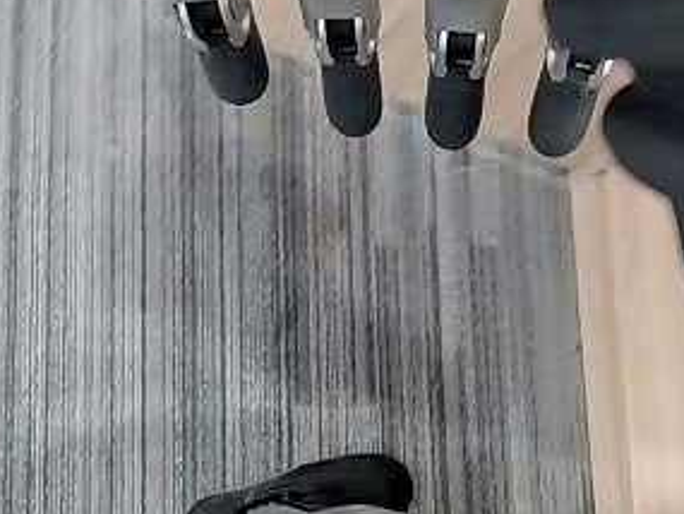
Question: Checking: how far is pixel x=512, y=347 from my camera right now?
Answer: 67.6 cm

Question: Pixel x=258, y=135 and pixel x=627, y=253: distance?
Answer: 33.5 cm

Question: Range to pixel x=342, y=411?
Answer: 63.4 cm

Question: How far back from the lens is pixel x=464, y=42?
Answer: 16.2 cm

Question: What is the depth value of pixel x=222, y=505?
Answer: 59.3 cm

Question: Along the viewing direction, how far away is pixel x=279, y=399?
Answer: 62.5 cm

